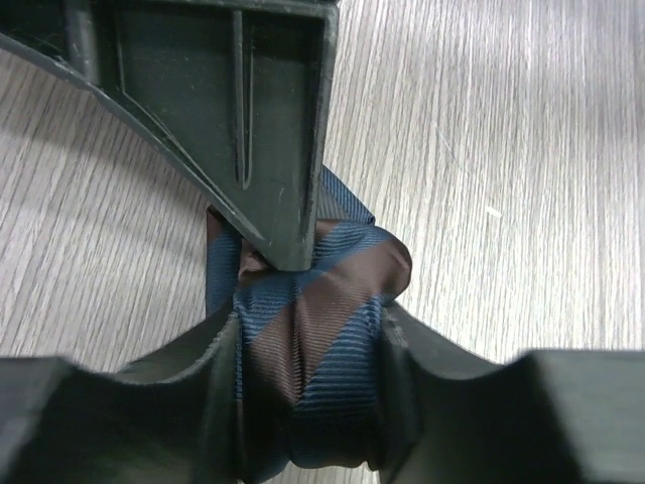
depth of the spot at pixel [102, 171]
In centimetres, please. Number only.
15.6

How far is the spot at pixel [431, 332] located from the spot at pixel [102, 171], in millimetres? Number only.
138

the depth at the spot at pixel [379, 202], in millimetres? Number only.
178

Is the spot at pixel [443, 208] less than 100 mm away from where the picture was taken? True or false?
False.

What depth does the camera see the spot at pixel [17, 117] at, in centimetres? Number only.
15.3

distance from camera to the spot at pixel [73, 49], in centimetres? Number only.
9.2

